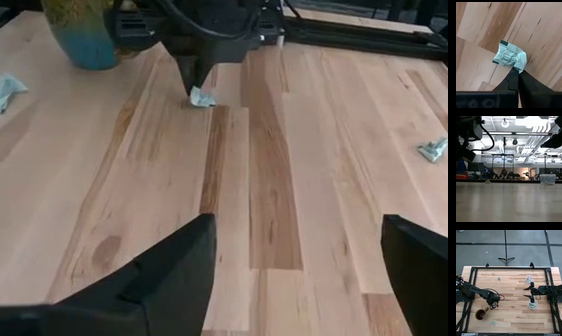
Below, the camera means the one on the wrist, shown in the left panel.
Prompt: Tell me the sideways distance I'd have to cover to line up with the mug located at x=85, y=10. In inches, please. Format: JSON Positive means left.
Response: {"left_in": 8.5}

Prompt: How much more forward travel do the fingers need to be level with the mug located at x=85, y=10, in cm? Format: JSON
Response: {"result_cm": 33.3}

